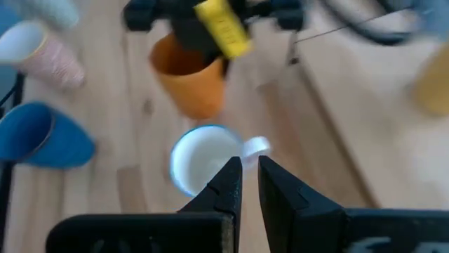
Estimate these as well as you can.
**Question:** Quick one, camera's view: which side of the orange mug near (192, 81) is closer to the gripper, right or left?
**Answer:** right

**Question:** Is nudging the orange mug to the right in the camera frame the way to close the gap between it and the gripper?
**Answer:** yes

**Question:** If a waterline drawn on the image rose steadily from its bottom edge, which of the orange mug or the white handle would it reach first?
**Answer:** the white handle

